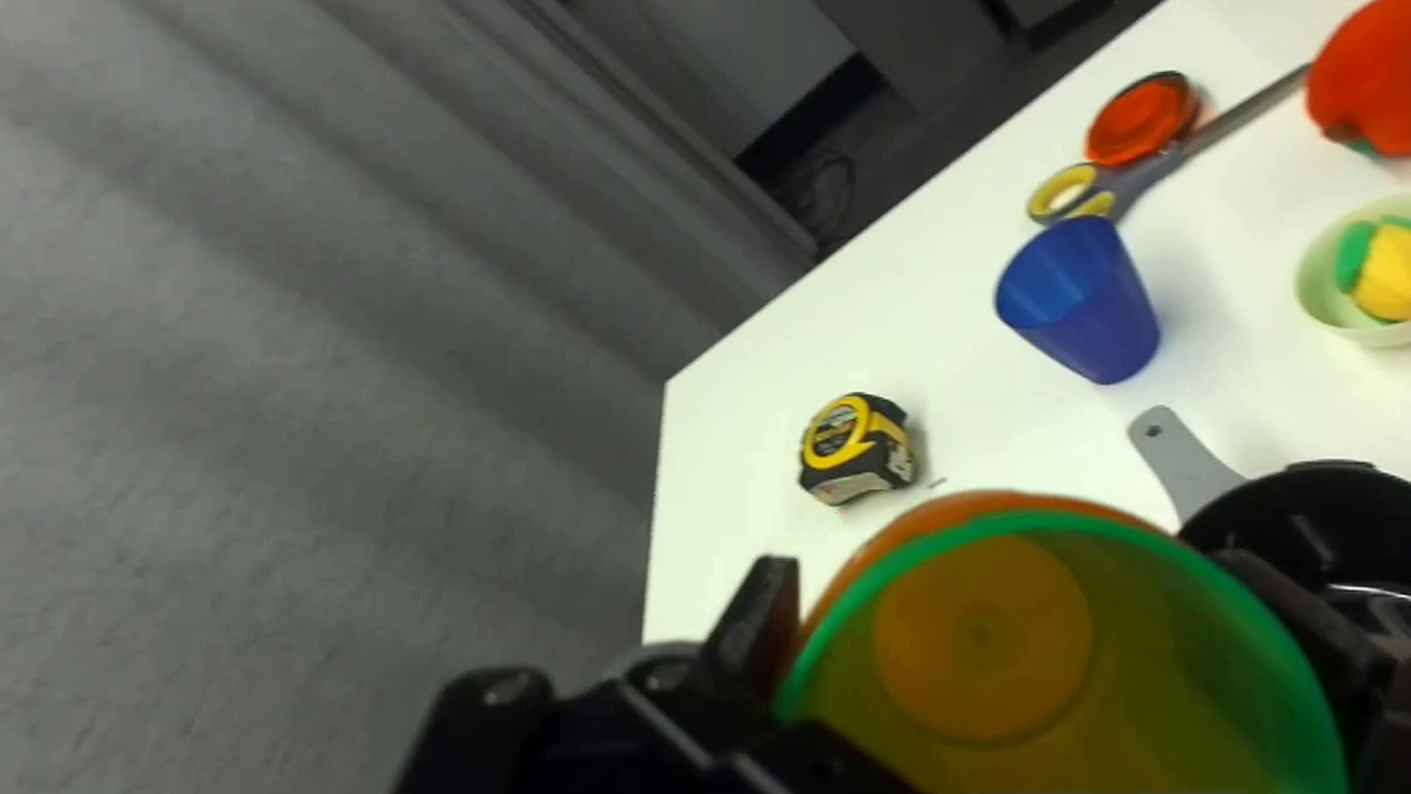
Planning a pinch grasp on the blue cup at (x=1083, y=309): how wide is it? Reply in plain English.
Close to 7.3 centimeters.
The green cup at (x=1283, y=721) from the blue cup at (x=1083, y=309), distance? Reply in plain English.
~40.0 centimeters
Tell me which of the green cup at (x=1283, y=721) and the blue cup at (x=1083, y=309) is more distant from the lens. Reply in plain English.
I think the blue cup.
